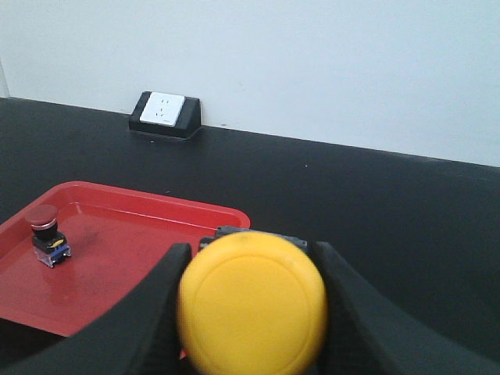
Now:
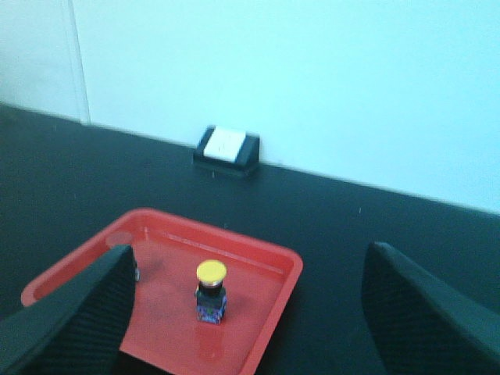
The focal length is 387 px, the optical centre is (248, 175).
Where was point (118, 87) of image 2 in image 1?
[36, 53]
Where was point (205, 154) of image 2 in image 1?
[142, 120]
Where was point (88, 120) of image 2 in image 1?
[6, 94]
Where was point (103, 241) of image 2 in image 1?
[26, 218]
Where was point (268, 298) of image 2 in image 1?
hidden
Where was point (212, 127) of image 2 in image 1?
[148, 93]
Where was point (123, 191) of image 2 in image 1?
[49, 164]
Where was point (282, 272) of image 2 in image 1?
hidden
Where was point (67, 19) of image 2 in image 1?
out of view
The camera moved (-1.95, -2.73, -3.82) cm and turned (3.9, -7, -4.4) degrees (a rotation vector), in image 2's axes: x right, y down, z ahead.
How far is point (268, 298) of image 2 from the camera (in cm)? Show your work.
Same point in image 1: hidden, so can't triangulate
Estimated depth ≈ 56.6 cm
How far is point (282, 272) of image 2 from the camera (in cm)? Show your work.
Same point in image 1: hidden, so can't triangulate
Estimated depth ≈ 61.2 cm
